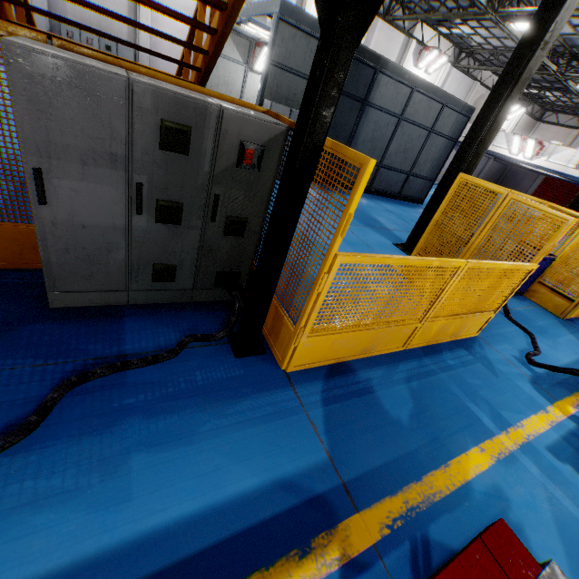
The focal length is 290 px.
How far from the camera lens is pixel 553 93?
2416 cm

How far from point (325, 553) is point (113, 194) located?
10.7 feet

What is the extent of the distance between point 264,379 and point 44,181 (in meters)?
2.57

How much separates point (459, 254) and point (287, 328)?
4173mm

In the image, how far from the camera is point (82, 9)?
12.7 m

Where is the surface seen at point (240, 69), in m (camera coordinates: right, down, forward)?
(-2.54, -11.26, 14.86)

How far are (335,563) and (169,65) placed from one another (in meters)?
19.9

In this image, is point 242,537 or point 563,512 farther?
point 563,512

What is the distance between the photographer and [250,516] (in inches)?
80.1

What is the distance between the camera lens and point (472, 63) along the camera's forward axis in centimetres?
2260

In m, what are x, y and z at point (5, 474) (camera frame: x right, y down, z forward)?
(-1.79, 1.17, 1.83)

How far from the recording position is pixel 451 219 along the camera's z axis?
5.60 m

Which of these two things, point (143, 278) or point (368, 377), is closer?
point (143, 278)

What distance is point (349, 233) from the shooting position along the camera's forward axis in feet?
25.6

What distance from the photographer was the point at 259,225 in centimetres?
338

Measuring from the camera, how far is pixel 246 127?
2.69 metres

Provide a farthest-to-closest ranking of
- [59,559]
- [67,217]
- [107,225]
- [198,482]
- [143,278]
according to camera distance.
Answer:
[143,278], [107,225], [67,217], [198,482], [59,559]

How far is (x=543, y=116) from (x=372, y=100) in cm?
3118

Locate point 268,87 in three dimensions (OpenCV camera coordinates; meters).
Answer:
(-0.67, -6.33, 9.10)

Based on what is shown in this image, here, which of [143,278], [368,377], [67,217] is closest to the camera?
[67,217]

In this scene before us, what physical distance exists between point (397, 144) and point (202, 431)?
13.6 metres

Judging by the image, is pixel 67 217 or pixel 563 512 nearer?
pixel 67 217

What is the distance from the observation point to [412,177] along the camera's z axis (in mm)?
13986
